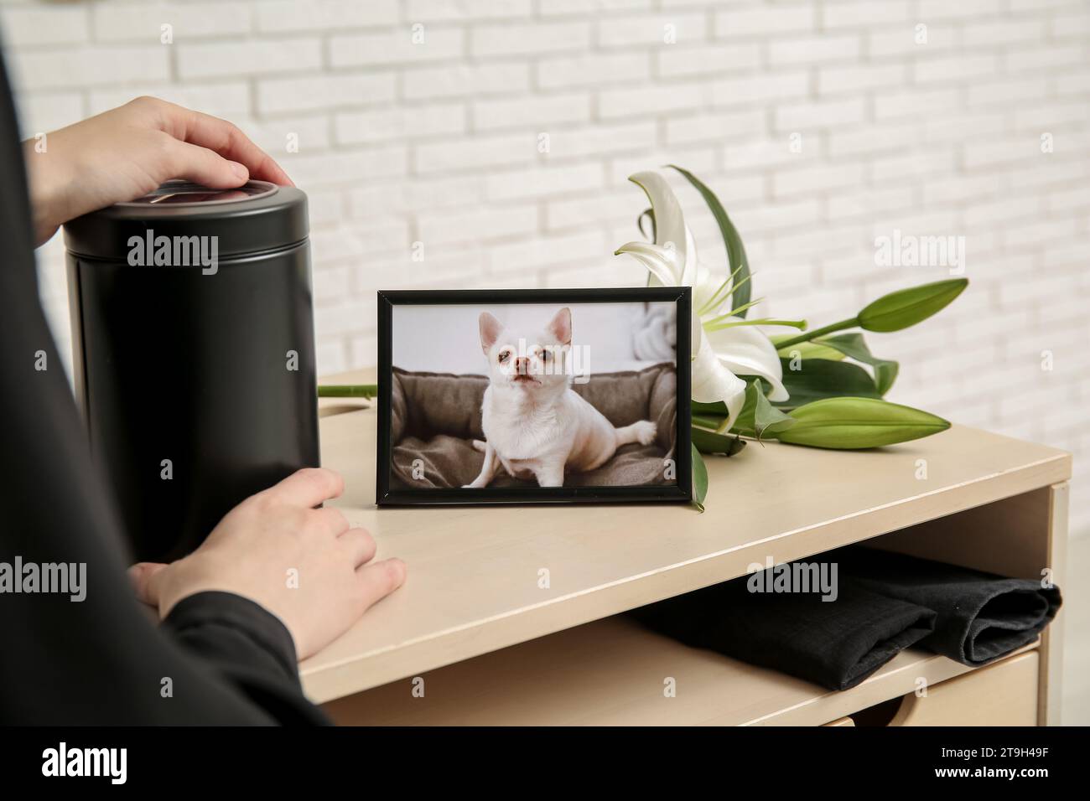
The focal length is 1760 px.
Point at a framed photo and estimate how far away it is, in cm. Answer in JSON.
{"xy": [534, 395], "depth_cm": 111.9}
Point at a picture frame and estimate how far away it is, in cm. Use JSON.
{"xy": [526, 483], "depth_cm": 112.5}
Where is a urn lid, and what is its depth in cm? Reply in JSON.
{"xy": [195, 218], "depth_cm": 99.2}
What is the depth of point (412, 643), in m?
0.955
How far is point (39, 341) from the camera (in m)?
0.659
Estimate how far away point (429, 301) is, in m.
1.132
